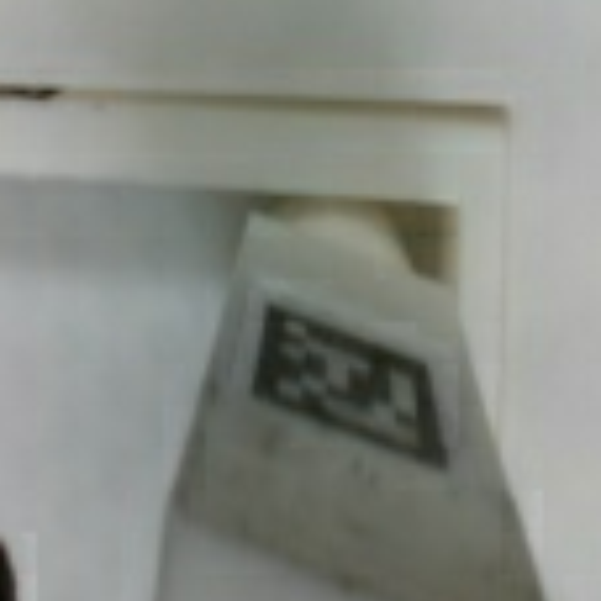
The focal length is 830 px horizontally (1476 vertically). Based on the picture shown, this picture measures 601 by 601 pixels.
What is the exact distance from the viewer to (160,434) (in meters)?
0.16

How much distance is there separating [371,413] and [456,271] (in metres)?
0.04

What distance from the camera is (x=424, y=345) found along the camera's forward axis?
0.11 meters

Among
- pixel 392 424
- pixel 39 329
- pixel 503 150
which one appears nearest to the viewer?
pixel 392 424

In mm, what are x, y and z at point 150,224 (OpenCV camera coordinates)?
(-27, -8, 150)

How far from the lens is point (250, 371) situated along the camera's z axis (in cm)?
8.5

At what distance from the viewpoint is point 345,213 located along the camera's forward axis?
0.423ft

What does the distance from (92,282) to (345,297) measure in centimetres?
6.1

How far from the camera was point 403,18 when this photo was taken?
119 millimetres

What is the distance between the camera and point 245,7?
120 mm

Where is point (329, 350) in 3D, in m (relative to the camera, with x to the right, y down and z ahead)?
(0.003, 0.003, 0.096)

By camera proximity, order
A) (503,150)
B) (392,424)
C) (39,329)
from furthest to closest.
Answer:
(39,329) > (503,150) > (392,424)

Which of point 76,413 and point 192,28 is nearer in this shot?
point 192,28

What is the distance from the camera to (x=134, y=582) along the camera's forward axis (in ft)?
0.53

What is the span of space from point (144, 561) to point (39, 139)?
56mm

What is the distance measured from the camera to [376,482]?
0.08 meters

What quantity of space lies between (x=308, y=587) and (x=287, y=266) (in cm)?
5.0

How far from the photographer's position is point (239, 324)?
0.308 ft

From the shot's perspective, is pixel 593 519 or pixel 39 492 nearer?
pixel 593 519

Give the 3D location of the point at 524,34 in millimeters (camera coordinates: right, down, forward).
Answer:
(32, -21, 118)

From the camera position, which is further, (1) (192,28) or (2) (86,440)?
(2) (86,440)
